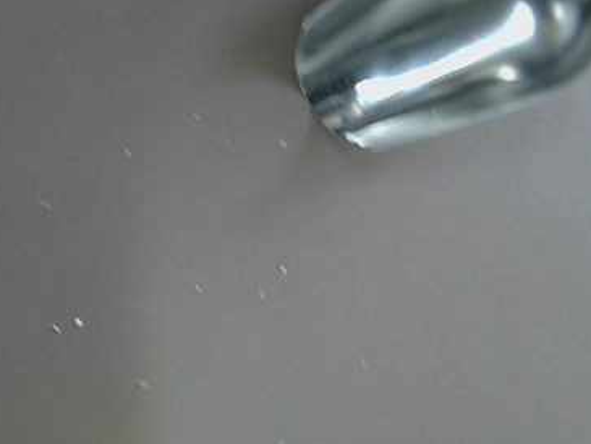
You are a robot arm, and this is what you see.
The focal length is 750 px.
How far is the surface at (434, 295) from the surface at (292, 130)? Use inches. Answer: 4.3 inches
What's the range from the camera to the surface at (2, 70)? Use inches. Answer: 13.8 inches
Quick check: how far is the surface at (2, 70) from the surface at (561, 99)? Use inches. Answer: 10.9 inches
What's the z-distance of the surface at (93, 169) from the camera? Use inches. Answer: 14.1 inches
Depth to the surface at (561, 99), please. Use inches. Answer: 15.0 inches
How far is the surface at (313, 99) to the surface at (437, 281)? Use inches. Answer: 4.3 inches
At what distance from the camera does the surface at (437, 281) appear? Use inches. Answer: 15.0 inches
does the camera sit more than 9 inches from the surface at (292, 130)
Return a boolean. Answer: true
